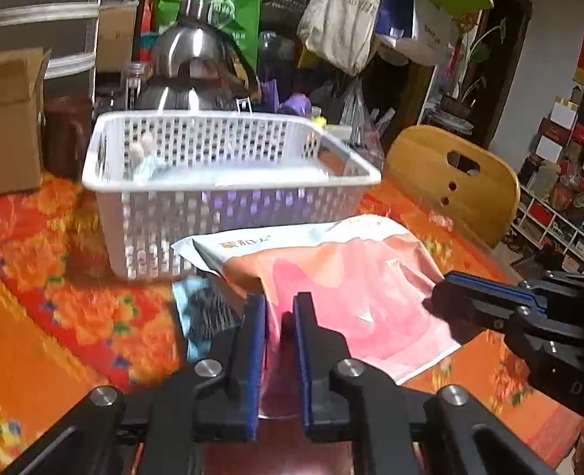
Tell me how far into the scene the spot at <300, 12> sits, measured from the camera.

roughly 112.7 cm

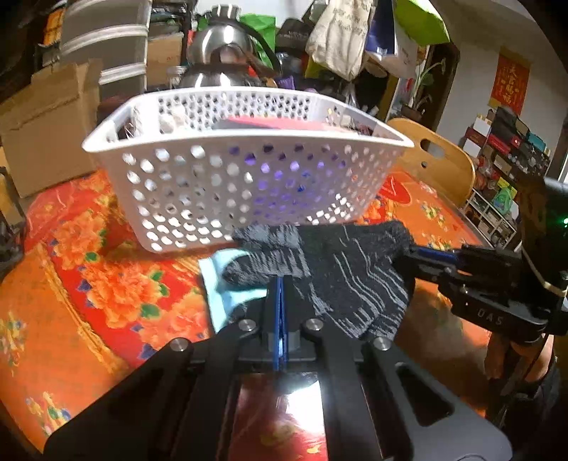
Tell me how far into the scene the spot at <104, 236> sits, measured from the camera.

roughly 19.2 cm

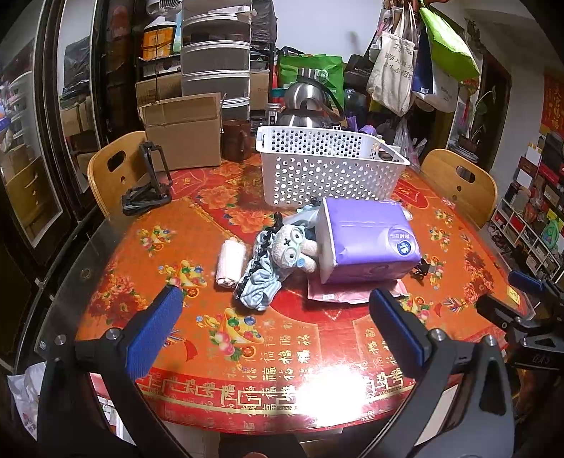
Tell me how far into the scene the spot at <300, 89> sits, measured from the camera.

roughly 51.4 cm

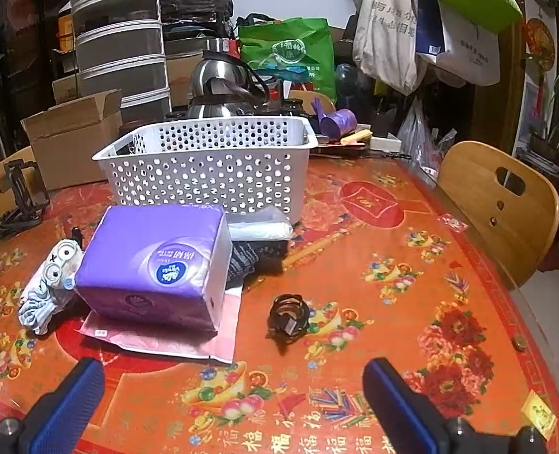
Tell me how far into the scene the spot at <238, 365> sits, measured from the camera.

roughly 24.2 cm

